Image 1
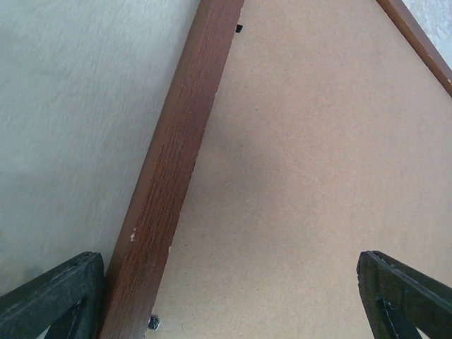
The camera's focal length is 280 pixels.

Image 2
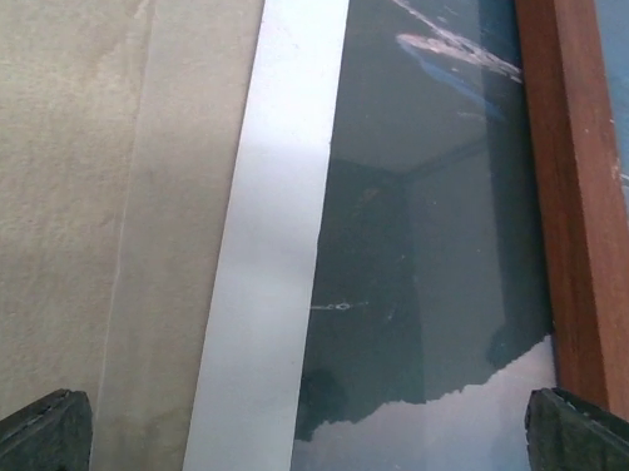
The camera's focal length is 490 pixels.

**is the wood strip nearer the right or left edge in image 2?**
right

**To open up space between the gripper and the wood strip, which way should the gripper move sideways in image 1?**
right

